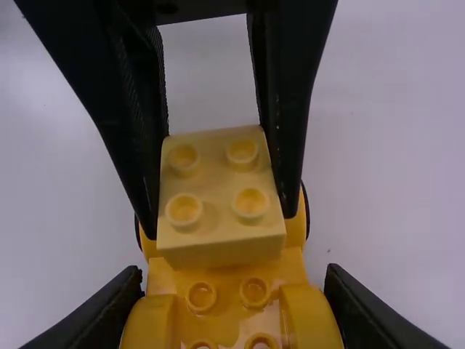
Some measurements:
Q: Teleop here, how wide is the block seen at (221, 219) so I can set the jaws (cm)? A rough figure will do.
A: 3 centimeters
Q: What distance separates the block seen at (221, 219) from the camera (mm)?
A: 73 millimeters
